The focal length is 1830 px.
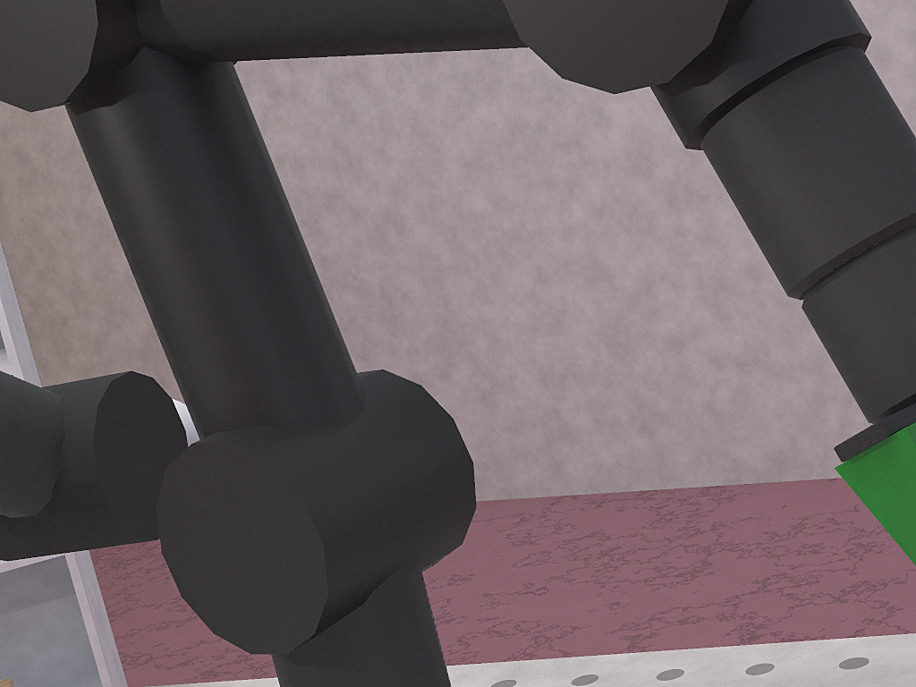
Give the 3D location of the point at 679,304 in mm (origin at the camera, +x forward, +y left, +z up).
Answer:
(4005, -484, 85)

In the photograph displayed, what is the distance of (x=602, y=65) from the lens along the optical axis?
655 millimetres

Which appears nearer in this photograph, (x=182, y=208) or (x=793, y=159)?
(x=793, y=159)

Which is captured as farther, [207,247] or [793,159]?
[207,247]

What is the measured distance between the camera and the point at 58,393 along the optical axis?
114.7 cm

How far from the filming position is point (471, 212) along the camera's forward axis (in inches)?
167.17

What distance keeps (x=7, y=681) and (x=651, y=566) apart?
5.617 ft

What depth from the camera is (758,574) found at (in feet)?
11.16

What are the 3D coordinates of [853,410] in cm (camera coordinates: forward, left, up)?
(383.9, -83.0, -14.0)

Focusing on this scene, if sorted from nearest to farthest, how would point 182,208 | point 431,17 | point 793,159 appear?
point 793,159, point 431,17, point 182,208

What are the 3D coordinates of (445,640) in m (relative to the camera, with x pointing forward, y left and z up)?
(3.468, 0.023, -0.563)

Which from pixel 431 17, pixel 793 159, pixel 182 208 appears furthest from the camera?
pixel 182 208

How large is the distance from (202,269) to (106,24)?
0.11m

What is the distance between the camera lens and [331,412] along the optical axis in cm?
80.9

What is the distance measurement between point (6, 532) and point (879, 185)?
69.3 centimetres

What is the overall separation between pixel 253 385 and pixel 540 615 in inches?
107.65

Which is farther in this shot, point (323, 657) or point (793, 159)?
point (323, 657)

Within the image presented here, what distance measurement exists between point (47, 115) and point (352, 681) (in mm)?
4322

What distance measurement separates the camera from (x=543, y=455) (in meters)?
4.32

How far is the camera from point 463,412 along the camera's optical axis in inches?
173.86

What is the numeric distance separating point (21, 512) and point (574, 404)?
124.06 inches

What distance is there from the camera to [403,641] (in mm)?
821

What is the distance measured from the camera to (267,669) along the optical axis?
3561mm
